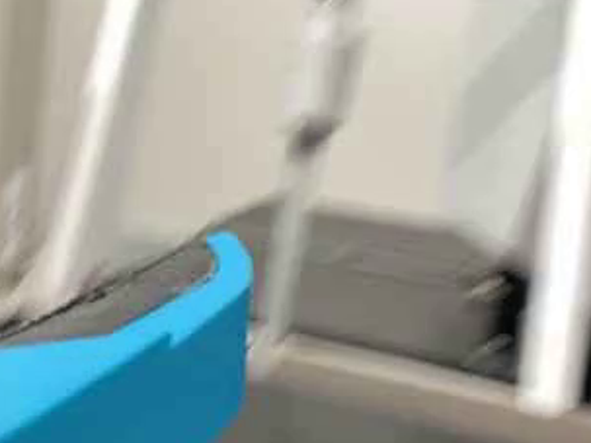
How far off is the pipette @ (326, 67) from whoever took this picture?
=> Approximately 44.9 centimetres.
Does the spot at pixel (180, 77) lie farther from the camera than the spot at pixel (108, 223)?
=> Yes.
Relative to the camera, is the spot at pixel (315, 120) nearer than the spot at pixel (227, 49)?
=> Yes.
